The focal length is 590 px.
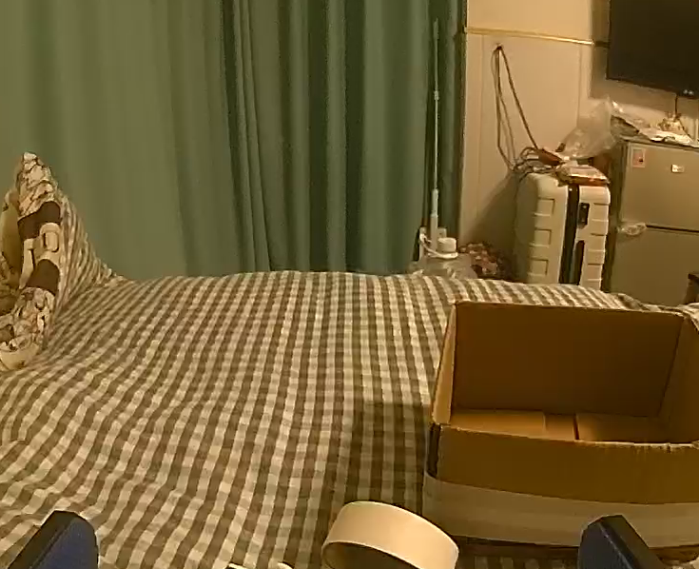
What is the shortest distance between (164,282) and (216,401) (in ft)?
1.177

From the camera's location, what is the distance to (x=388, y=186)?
2402 millimetres

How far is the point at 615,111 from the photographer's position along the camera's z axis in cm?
198.2

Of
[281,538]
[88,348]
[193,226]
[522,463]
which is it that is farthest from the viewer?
[193,226]

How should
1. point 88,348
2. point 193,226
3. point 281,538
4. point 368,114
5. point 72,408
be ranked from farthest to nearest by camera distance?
point 368,114
point 193,226
point 88,348
point 72,408
point 281,538

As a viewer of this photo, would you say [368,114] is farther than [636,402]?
Yes

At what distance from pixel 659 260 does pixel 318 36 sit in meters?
1.546

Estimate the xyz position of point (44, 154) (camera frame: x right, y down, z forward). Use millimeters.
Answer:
(-630, -286, 1086)

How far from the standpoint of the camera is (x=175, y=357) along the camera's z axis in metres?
0.618

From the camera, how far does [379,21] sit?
2168mm

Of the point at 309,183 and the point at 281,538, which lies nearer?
the point at 281,538

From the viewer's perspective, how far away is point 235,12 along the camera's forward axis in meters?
2.130

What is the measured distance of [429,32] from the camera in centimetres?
218.8

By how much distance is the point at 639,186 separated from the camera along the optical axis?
1831mm

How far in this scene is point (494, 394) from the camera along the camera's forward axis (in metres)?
0.519

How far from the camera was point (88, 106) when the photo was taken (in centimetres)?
120.7

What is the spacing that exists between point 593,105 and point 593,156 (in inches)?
11.10

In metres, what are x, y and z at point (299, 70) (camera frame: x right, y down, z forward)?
(-0.197, -0.863, 2.246)

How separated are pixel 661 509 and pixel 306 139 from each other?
85.86 inches

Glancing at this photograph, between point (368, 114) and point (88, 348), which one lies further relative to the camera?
point (368, 114)

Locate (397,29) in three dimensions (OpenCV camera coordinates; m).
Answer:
(0.191, -1.027, 2.188)

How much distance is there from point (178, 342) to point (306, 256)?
6.098 feet

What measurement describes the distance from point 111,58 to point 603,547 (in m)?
1.457
